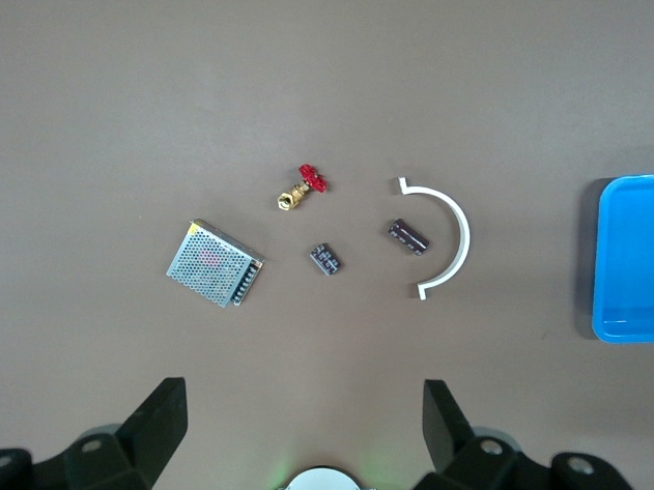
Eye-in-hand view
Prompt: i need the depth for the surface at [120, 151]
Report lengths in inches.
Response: roughly 25.6 inches

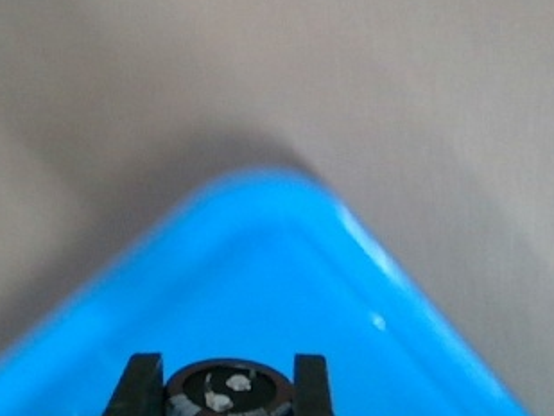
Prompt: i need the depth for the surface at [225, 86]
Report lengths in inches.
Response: roughly 9.7 inches

